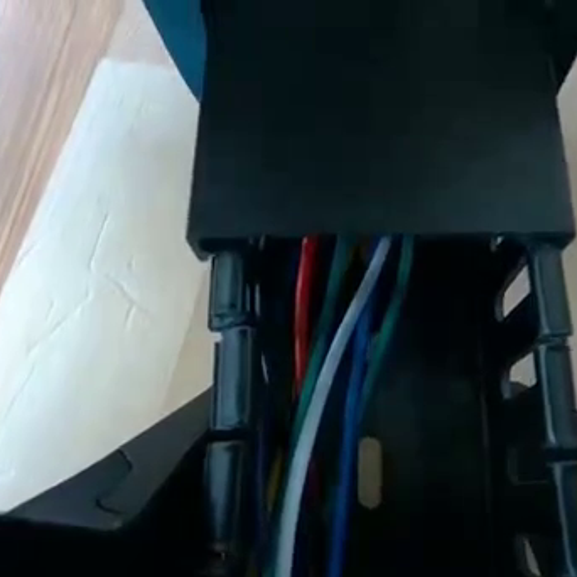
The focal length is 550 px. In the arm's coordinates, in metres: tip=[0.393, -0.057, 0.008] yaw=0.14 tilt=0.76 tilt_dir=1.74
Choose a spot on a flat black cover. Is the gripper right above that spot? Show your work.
Flat black cover: at (385, 117)
Going straight down, the gripper lands at: (370, 404)
Error right in the image ≈ 0.001 m
Error up in the image ≈ 0.036 m
Image right, in the arm's axes = (cos(yaw), sin(yaw)) = (cos(0.14), sin(0.14)) = (0.990, 0.140)
Image up, in the arm's axes = (-sin(yaw), cos(yaw)) = (-0.140, 0.990)
Move = error right * image right + error up * image up = 0.001 * (0.990, 0.140) + 0.036 * (-0.140, 0.990) = (-0.004, 0.036) m
New position = tip + move = (0.393, -0.057) + (-0.004, 0.036) = (0.389, -0.021) m
Length of the move = sqrt((-0.004)^2 + 0.036^2) = 0.036 m
Lined up (within 0.02 m)? 0.036 >= 0.02, so no
